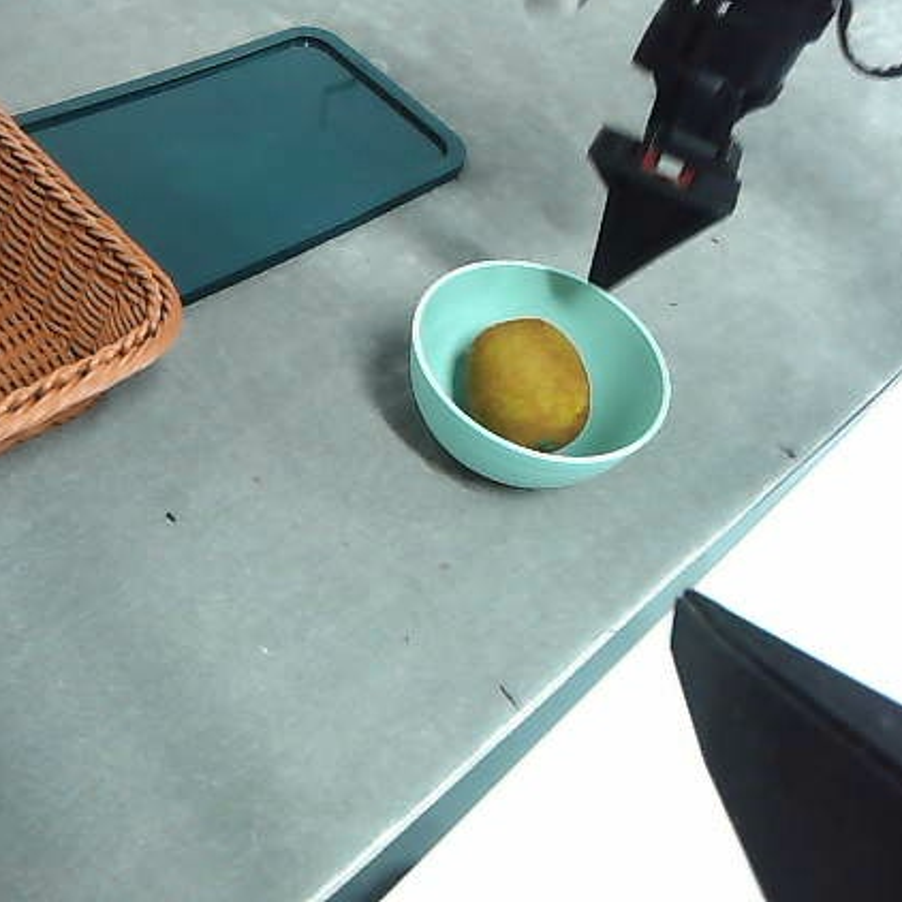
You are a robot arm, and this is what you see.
Operator: What is the Euclidean distance from the gripper fingertips to the bowl at (499, 447)? In cm, please.
Robot: 30.7
